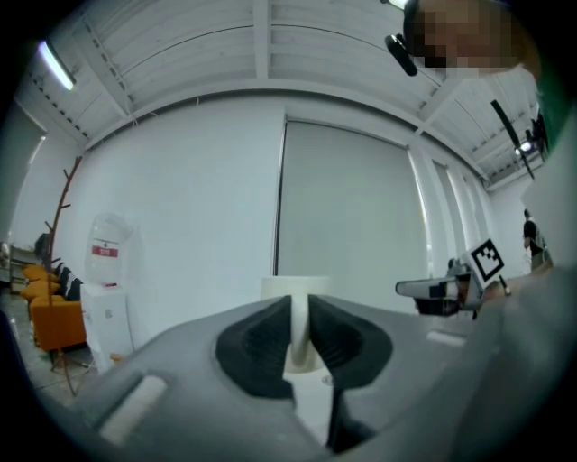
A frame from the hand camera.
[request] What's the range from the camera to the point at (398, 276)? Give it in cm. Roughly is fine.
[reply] about 96 cm
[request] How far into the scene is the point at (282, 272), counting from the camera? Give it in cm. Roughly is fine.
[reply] about 87 cm
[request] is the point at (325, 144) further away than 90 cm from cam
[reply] yep
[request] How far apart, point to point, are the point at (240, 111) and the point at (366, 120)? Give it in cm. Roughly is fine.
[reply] about 138 cm
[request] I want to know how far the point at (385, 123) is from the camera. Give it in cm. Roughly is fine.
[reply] about 119 cm
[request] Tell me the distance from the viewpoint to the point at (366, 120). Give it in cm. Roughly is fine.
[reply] about 120 cm
